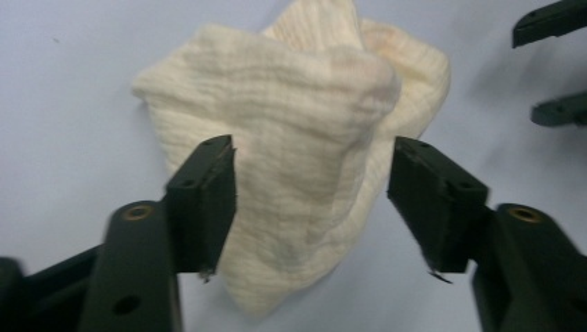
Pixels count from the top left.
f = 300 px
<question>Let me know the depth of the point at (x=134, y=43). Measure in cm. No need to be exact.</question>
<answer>~20 cm.</answer>
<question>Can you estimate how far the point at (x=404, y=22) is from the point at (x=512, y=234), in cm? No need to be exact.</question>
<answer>~21 cm.</answer>
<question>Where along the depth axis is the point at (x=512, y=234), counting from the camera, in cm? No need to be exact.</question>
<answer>~6 cm.</answer>
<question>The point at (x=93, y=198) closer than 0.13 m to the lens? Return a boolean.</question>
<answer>False</answer>
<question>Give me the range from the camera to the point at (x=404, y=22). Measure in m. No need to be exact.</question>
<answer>~0.23 m.</answer>
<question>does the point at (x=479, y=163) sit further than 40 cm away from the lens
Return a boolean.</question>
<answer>False</answer>
